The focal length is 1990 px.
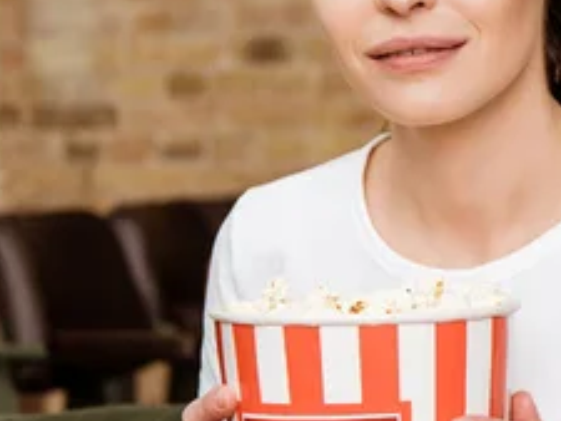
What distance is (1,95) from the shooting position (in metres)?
6.32

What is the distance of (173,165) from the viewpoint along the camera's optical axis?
6.15 metres

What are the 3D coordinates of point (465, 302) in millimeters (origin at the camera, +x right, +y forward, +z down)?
(97, 1049, 48)

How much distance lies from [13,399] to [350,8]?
249 centimetres

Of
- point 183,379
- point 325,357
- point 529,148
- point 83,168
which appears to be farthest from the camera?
point 83,168

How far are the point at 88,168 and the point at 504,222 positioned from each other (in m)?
4.90

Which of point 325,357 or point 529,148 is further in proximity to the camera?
point 529,148

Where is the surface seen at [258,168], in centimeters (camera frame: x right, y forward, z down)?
(-7, 606, -13)

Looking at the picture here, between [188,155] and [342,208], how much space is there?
15.4 feet

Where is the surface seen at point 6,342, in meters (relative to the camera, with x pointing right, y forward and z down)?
(-0.49, 3.53, 0.23)

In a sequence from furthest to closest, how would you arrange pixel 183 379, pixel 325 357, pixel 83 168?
pixel 83 168 > pixel 183 379 > pixel 325 357

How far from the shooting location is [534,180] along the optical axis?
4.50 feet

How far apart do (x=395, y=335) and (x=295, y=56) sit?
5.02 metres

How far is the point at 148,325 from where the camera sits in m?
3.91

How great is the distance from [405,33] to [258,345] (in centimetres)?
30

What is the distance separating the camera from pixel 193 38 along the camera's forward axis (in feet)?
20.0

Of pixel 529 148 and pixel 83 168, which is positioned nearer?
pixel 529 148

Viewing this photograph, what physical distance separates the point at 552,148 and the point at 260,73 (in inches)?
184

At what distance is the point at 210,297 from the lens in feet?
4.94

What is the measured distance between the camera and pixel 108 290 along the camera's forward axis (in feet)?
12.5

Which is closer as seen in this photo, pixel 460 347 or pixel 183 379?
pixel 460 347

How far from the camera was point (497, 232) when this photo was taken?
1.37 m

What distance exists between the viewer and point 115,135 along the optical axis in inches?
243
